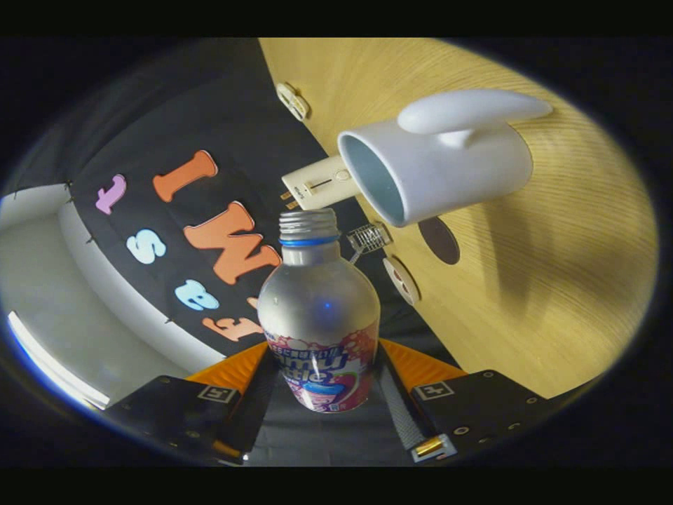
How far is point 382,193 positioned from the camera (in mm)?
137

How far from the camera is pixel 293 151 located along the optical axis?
749mm

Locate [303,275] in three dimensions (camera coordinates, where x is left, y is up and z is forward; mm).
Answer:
(14, -12, 101)

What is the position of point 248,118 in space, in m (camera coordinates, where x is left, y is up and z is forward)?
(0.305, 0.567, 0.659)

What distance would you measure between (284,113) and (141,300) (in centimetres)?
149.7

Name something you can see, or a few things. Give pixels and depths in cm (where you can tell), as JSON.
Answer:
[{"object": "wooden table", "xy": [536, 294]}, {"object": "dark round coaster", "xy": [439, 240]}, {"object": "white cup", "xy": [445, 168], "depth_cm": 8.0}, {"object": "small wire clip", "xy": [369, 238]}, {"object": "silver bottle", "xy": [318, 308], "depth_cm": 9.5}]

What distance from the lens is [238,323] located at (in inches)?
42.74

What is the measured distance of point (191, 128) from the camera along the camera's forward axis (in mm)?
620

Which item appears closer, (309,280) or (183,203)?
(309,280)

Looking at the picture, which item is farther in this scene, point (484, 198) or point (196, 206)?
point (196, 206)

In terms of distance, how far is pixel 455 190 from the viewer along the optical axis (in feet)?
0.283

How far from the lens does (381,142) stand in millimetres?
81

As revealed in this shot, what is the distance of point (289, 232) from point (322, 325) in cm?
5.0

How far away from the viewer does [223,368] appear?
9.1 cm

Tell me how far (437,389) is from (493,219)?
0.154 m

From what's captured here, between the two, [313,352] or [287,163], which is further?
[287,163]

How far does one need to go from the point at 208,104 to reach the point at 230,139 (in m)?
0.219

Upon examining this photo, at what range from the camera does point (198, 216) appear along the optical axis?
2.597 feet
